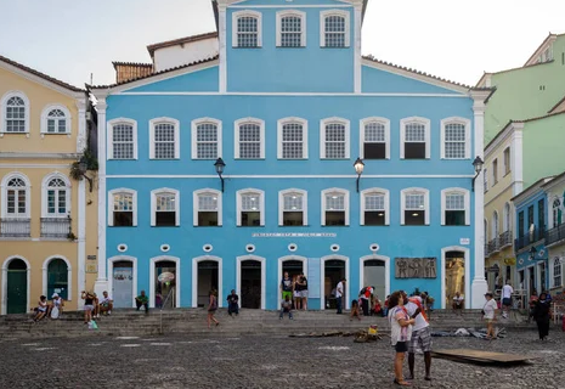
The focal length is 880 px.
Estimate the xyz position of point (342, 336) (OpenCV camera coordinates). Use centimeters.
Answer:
(183, 435, 2710)

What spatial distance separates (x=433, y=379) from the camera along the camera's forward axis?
1439 cm

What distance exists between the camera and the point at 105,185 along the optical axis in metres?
39.0

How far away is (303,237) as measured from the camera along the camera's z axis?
3887cm

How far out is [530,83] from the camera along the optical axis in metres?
56.5

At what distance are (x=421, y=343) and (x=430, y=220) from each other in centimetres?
2479

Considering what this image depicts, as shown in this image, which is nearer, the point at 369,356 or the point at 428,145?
the point at 369,356

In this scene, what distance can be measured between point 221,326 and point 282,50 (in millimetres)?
13972

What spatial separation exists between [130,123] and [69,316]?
9568 millimetres

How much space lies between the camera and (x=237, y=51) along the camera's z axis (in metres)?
39.7

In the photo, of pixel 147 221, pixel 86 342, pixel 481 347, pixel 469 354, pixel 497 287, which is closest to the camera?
pixel 469 354

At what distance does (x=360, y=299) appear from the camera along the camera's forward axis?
114 feet

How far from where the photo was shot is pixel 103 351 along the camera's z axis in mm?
21544

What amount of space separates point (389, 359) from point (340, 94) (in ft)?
73.5

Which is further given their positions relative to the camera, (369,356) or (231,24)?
(231,24)

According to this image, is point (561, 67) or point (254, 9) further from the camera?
point (561, 67)

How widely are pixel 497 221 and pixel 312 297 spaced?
71.1 ft

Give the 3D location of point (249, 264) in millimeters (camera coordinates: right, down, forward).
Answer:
(-1435, 3063, 38857)

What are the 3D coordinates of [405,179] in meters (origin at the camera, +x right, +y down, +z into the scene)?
(5.42, -0.67, 38.92)

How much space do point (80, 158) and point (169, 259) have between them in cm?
580

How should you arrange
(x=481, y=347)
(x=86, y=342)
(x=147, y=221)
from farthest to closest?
(x=147, y=221) → (x=86, y=342) → (x=481, y=347)

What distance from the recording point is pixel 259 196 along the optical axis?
39.1 meters

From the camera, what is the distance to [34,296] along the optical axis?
38284 millimetres
